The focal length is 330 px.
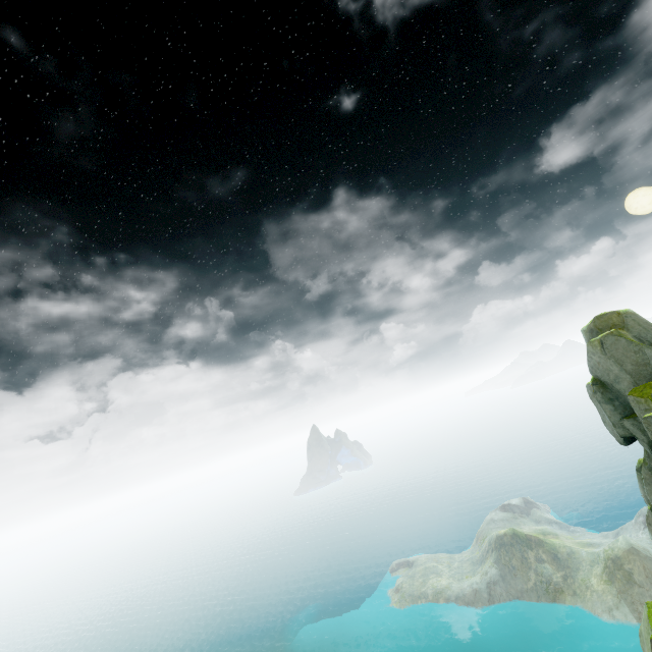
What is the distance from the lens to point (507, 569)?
48844 mm

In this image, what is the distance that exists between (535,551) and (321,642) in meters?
38.7

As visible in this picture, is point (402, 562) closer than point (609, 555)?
No

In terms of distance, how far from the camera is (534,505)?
2576 inches

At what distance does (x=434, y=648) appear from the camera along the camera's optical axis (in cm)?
4566

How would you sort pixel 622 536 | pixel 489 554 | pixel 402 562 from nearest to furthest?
pixel 622 536
pixel 489 554
pixel 402 562

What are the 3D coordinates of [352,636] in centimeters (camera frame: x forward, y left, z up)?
(5334, -442, -5076)

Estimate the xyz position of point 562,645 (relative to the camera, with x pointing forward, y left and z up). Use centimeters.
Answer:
(3897, -2831, -3818)

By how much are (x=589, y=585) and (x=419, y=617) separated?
80.3 ft

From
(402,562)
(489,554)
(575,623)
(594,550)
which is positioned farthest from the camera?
(402,562)

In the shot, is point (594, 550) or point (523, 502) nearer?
point (594, 550)

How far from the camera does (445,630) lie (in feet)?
156

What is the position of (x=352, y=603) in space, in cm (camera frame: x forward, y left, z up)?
(7150, -592, -6089)

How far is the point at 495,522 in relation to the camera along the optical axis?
62625 mm

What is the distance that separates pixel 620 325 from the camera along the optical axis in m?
16.0

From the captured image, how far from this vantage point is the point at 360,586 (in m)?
78.8

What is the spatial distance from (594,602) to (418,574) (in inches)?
1056

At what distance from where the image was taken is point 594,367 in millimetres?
16438

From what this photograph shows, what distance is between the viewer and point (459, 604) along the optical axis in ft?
161

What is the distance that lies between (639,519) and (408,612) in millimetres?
37761

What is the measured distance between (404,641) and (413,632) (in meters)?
1.77

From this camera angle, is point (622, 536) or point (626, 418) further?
point (622, 536)

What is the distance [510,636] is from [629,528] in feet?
81.1
